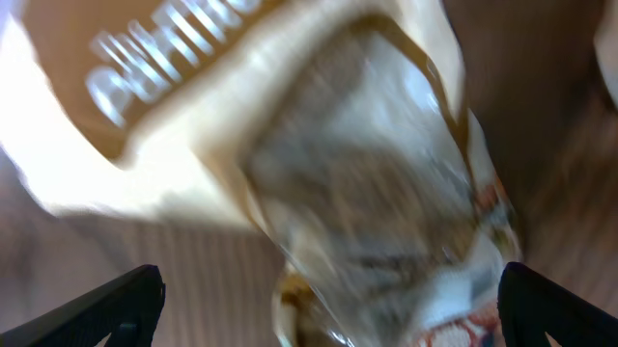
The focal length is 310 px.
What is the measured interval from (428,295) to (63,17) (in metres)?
0.158

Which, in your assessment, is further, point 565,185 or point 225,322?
point 225,322

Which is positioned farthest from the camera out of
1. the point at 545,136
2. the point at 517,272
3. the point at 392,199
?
the point at 545,136

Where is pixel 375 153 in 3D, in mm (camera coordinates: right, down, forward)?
(21, -7, 103)

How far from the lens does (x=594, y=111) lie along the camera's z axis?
0.121 meters

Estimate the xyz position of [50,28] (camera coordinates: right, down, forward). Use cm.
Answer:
(-9.0, -5.0, 10.7)

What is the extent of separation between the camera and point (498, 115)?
0.399ft

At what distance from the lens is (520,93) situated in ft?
0.387

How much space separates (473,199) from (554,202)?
0.050 meters

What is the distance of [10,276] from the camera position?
154 millimetres

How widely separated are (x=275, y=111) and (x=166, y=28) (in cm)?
6.1

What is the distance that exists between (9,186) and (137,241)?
2.24 inches

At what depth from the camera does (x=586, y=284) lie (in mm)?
157

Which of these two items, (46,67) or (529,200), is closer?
(46,67)

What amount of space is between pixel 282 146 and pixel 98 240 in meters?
0.118

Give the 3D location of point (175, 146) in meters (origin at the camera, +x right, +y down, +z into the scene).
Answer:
(-0.031, -0.006, 0.071)

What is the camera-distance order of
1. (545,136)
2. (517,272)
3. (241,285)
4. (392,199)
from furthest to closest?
(241,285), (545,136), (392,199), (517,272)

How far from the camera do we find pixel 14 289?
15.8 centimetres

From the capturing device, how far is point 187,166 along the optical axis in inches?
2.82

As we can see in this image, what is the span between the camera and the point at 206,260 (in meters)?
0.150

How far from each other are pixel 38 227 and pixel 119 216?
4.0 centimetres

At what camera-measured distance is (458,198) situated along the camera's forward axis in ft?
0.380

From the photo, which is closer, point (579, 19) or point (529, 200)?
point (579, 19)
